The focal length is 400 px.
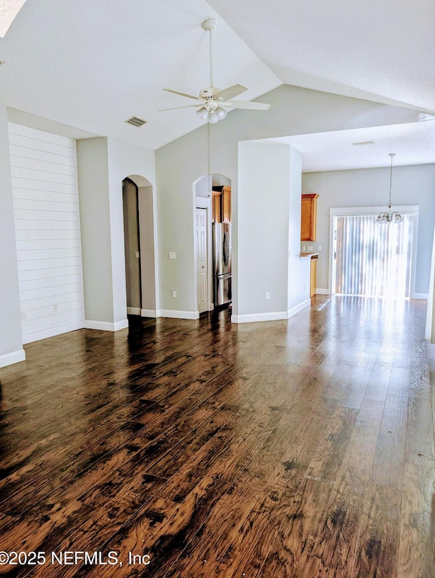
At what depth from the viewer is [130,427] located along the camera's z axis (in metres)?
3.12

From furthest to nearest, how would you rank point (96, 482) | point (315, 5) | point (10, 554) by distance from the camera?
point (315, 5)
point (96, 482)
point (10, 554)

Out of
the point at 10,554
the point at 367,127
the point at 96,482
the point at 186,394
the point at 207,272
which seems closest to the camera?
the point at 10,554

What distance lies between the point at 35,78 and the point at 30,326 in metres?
3.18

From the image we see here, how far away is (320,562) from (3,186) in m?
4.62

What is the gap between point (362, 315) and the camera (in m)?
7.16

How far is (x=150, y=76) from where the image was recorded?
4.74 metres

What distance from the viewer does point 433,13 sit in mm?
2485

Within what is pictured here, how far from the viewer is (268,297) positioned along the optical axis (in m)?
6.78

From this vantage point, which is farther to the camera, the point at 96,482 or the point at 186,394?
the point at 186,394

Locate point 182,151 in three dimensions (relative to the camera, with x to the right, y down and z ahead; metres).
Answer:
(-0.60, -2.37, 6.85)

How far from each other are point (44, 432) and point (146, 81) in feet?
13.3

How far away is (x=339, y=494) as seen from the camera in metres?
2.27

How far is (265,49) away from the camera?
4.51 metres

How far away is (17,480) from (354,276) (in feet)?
27.6

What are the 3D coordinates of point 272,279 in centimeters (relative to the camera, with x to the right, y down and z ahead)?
(93, -16, 672)

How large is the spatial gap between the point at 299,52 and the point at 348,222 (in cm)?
563

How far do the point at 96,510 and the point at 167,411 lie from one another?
1233 mm

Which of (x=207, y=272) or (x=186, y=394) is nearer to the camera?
(x=186, y=394)

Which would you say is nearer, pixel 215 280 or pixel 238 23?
pixel 238 23

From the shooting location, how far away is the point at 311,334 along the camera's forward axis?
19.2ft

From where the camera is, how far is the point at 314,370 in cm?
434

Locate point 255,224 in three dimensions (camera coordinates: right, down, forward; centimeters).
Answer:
(63, -107, 655)
